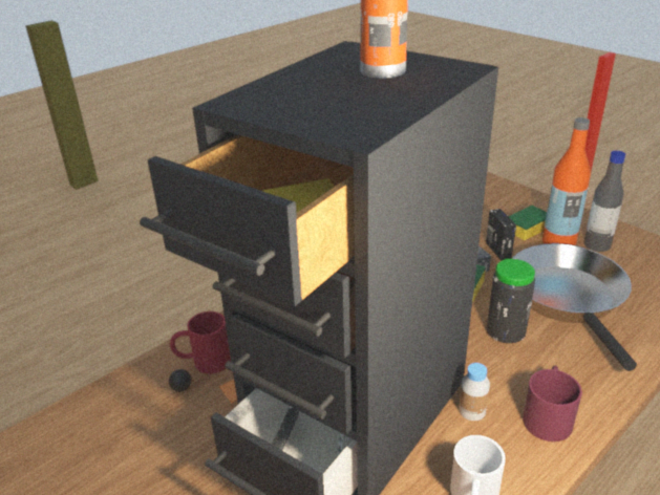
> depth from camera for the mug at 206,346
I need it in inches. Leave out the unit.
45.5
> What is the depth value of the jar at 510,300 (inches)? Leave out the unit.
46.2
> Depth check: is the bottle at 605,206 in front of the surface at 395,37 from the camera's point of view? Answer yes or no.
no
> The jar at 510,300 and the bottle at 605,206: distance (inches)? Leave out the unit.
16.4
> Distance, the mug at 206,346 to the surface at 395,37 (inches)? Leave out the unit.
25.0
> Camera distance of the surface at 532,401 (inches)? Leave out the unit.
40.4
